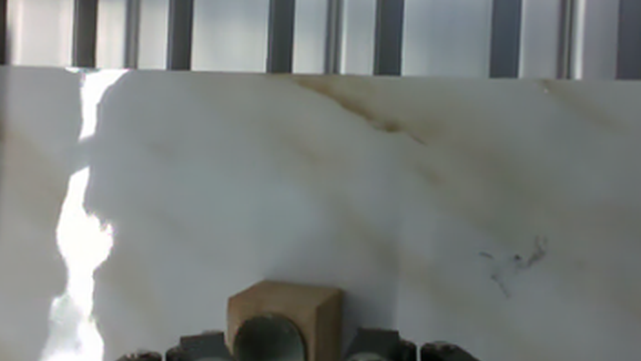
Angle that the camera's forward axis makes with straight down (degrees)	14
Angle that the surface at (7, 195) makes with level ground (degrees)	0
